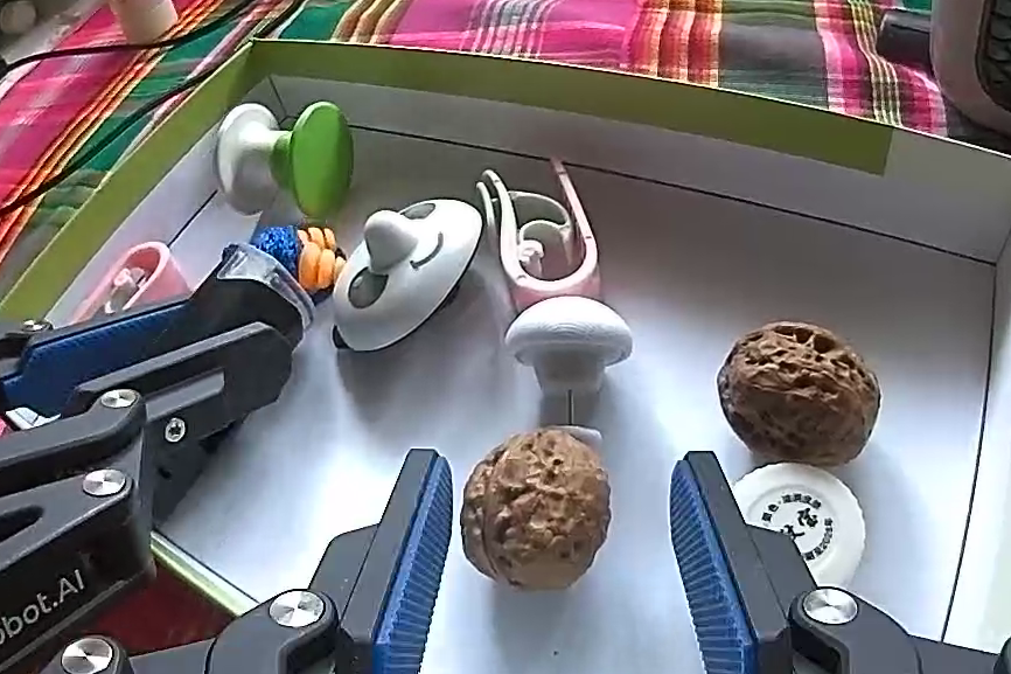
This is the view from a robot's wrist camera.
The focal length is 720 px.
If someone pokes the left side of the small white round lid located at (802, 500) from the camera's perspective, does it slide farther or closer with respect to the white mushroom knob located at (569, 342)?
=> farther
Poking the small white round lid located at (802, 500) so it drifts away from the white mushroom knob located at (569, 342): right or left side, as the camera sees it?
=> left
When handing tools across in bottom-to-top image order, which of the white mushroom knob located at (569, 342) or the small white round lid located at (802, 500) passes over first?
=> the small white round lid
